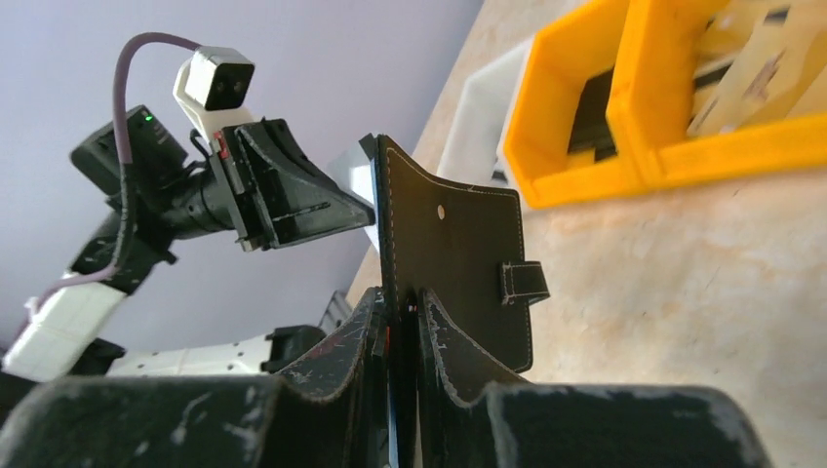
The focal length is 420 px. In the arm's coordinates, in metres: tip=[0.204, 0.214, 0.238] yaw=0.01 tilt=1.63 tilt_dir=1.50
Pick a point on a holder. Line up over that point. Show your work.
Holder: at (450, 234)
Where the gripper would land: (716, 435)
Gap right in the picture ≈ 0.006 m (measured parallel to the ground, though from here the point appears left of the landing spot)
Gap up in the picture ≈ 0.038 m
Picture right, in the arm's axes = (cos(yaw), sin(yaw)) = (cos(0.01), sin(0.01)) = (1.000, 0.010)
Picture up, in the arm's axes = (-sin(yaw), cos(yaw)) = (-0.010, 1.000)
Move = gap right × picture right + gap up × picture up = 0.006 × (1.000, 0.010) + 0.038 × (-0.010, 1.000) = (0.006, 0.038) m
Target = tip + move = (0.204, 0.214) + (0.006, 0.038) = (0.210, 0.252) m
Distance to move = √(0.006² + 0.038²) = 0.038 m
Lined up to begin with (within 0.02 m)? 0.038 ≥ 0.02, so no
